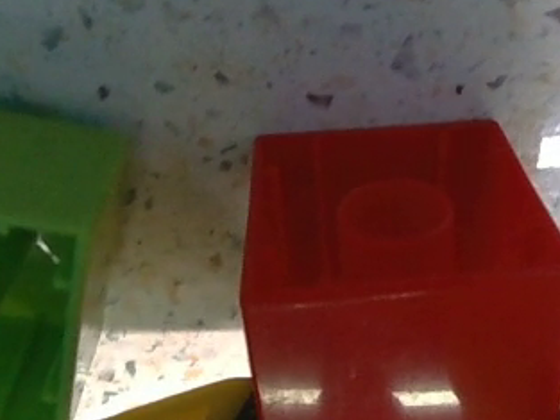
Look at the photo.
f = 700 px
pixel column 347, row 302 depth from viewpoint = 6.6 cm.
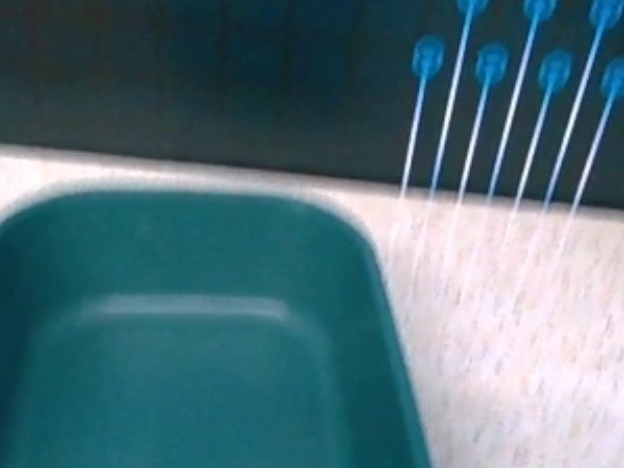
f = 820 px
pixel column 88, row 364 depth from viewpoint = 36.6 cm.
